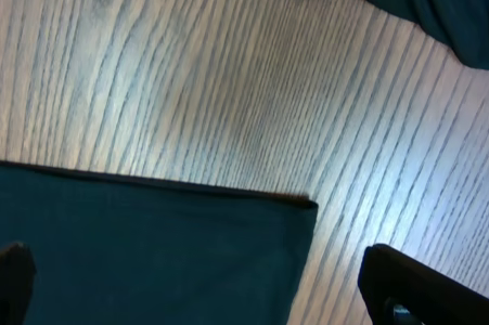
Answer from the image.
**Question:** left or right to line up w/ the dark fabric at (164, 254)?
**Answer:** left

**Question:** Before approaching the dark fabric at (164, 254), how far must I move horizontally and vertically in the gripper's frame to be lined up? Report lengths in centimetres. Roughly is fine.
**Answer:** left by 2 / down by 11

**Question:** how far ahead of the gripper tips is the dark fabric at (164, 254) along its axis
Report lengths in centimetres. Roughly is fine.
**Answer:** 12

